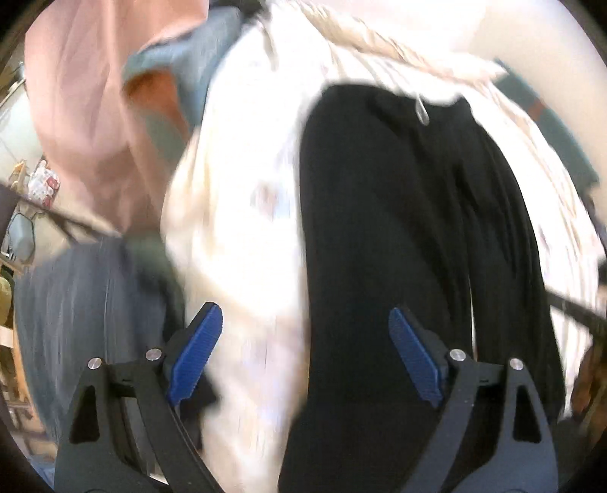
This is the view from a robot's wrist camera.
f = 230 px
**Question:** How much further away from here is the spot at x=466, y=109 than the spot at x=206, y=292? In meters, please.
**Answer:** 0.187 m

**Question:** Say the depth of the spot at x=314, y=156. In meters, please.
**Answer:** 0.304 m

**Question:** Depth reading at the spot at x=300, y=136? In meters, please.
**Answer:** 0.336 m

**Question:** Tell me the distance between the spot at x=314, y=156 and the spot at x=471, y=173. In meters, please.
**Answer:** 0.287 m

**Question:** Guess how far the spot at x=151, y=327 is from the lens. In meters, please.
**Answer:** 0.203 m

